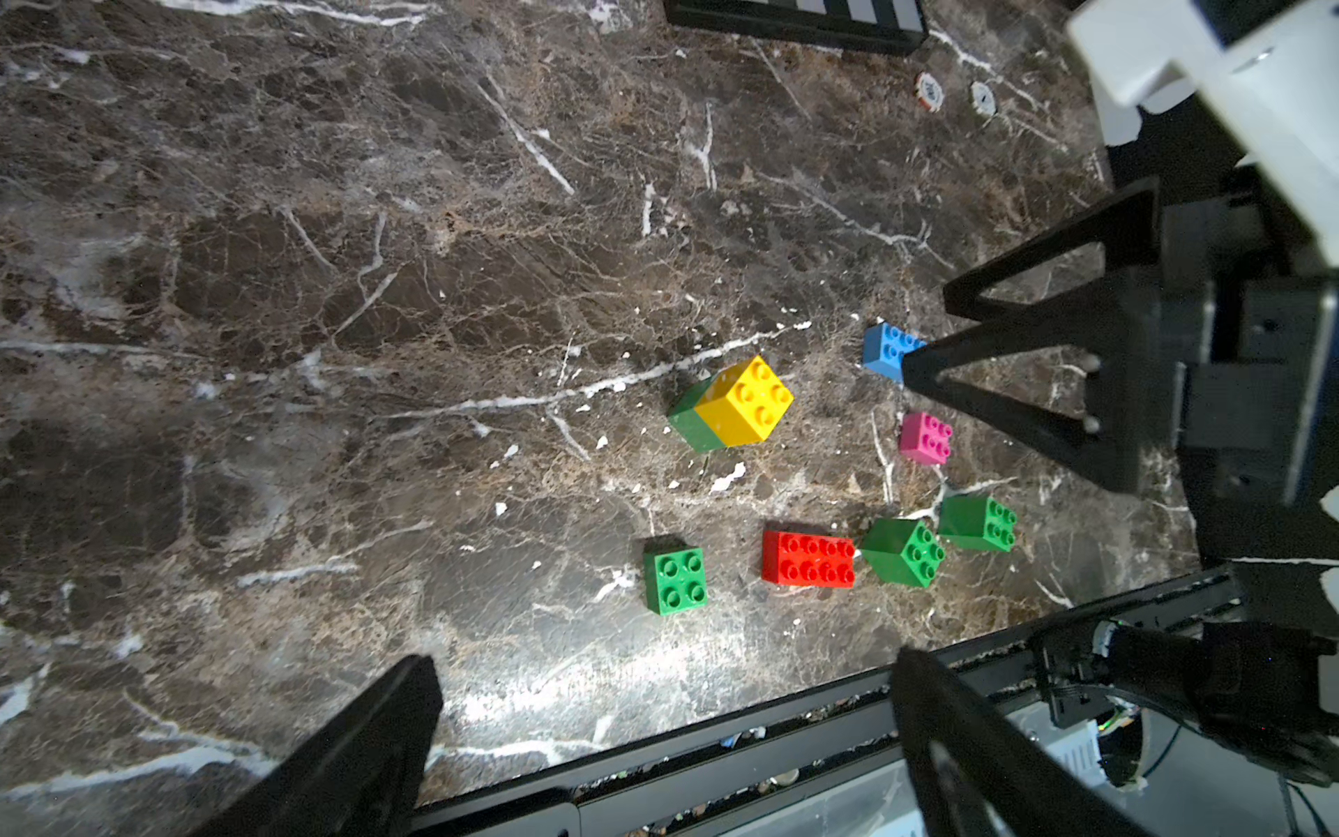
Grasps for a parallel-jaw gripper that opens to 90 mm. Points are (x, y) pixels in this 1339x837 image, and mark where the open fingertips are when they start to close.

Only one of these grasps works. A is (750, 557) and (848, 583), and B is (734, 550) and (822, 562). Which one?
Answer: A

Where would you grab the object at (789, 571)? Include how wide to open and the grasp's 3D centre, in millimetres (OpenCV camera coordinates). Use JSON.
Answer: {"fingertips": [[801, 598], [804, 518]], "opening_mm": 51, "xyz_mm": [102, 99, 329]}

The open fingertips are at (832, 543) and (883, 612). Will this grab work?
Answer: No

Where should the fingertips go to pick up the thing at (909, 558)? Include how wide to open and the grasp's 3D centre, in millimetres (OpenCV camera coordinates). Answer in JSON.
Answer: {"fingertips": [[884, 497], [898, 604]], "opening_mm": 73, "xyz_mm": [176, 101, 352]}

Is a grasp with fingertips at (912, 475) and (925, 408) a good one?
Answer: Yes

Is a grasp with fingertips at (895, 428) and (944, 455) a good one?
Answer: Yes

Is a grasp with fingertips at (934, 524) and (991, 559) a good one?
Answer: Yes

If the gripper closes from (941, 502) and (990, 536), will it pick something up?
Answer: Yes

